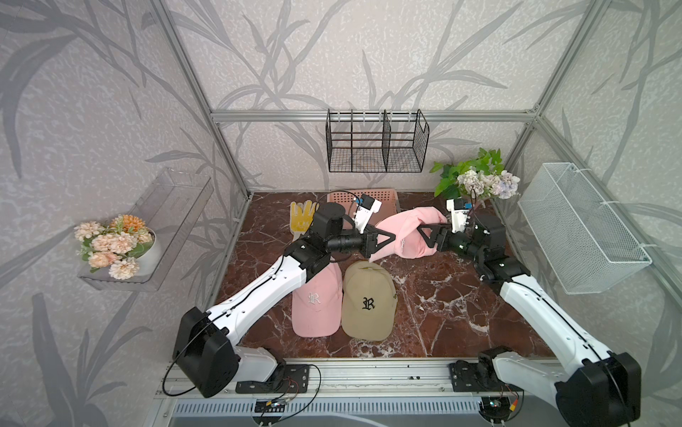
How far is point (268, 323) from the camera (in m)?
0.858
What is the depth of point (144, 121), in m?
0.696
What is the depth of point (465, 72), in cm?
87.1
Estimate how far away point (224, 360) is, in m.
0.410
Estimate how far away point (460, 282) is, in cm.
94.7
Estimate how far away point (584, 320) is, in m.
0.786
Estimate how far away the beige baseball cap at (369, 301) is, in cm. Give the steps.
Real size ≈ 18.7 cm
Edge pixels: (341, 301), (397, 301)
Size in pixels = 397 - 341 = 56 px
Focal length ≈ 260 px
Distance = focal length * real size / size in pixels = 260 * 18.7 / 56 = 86.8 cm
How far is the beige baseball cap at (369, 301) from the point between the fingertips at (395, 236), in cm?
26.8
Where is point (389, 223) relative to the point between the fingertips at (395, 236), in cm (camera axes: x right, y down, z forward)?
-1.5, -3.5, -0.3
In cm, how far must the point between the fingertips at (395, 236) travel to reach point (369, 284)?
23.1
